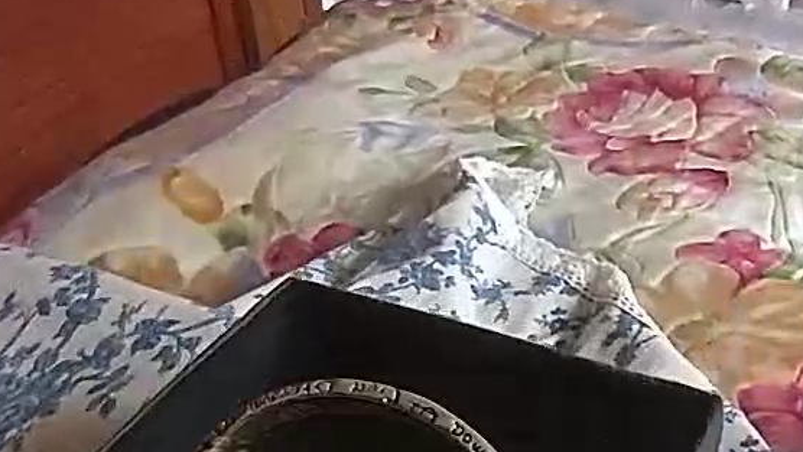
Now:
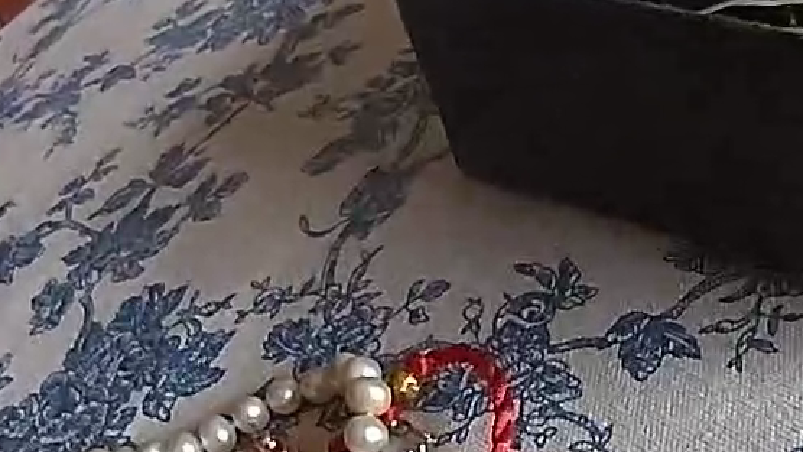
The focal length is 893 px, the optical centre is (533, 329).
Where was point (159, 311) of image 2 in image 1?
out of view
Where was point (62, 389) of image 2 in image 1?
out of view
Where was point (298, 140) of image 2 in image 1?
out of view
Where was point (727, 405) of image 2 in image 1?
out of view
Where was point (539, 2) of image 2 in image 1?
out of view
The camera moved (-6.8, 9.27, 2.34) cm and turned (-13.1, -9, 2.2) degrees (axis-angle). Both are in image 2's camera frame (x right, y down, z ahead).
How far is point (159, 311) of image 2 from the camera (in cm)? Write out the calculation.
Same point in image 1: out of view, so can't triangulate
Estimated depth: about 20.5 cm
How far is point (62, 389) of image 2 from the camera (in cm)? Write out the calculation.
Same point in image 1: out of view, so can't triangulate
Estimated depth: about 19.5 cm
